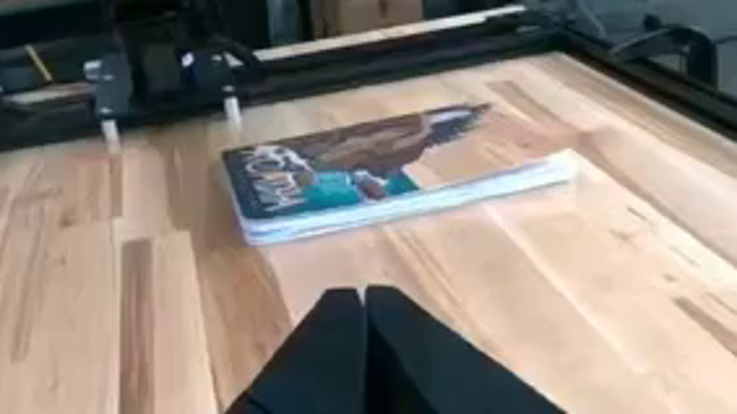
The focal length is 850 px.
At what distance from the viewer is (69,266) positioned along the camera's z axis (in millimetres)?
502

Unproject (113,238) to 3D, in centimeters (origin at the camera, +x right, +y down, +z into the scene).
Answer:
(-16.3, 2.0, 52.9)

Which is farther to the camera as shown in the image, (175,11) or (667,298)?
(175,11)

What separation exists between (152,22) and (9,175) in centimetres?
17.5

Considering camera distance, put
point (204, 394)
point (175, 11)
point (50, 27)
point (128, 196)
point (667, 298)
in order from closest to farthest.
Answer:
1. point (204, 394)
2. point (667, 298)
3. point (128, 196)
4. point (175, 11)
5. point (50, 27)

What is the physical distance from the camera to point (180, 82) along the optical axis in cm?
72.2

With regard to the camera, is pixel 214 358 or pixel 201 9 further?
pixel 201 9

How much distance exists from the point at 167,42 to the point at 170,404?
410 mm

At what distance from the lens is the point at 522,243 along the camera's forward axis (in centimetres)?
48.1

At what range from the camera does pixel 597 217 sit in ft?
1.64

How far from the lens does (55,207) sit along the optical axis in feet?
1.90

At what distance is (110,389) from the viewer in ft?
1.28

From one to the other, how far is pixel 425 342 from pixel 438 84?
25.86 inches

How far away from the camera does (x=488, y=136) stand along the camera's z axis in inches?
24.06

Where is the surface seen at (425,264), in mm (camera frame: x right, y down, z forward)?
(30, 31, 469)

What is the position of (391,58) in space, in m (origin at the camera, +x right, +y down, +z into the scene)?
(0.020, -0.138, 0.785)

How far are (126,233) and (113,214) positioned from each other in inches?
1.28

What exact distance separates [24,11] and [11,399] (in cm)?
72.3

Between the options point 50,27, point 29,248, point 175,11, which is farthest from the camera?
point 50,27

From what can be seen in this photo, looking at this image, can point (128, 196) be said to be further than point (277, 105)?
No

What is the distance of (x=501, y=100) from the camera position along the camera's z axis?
686 millimetres

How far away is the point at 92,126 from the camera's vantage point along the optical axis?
0.71m

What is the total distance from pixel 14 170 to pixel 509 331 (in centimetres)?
43.2
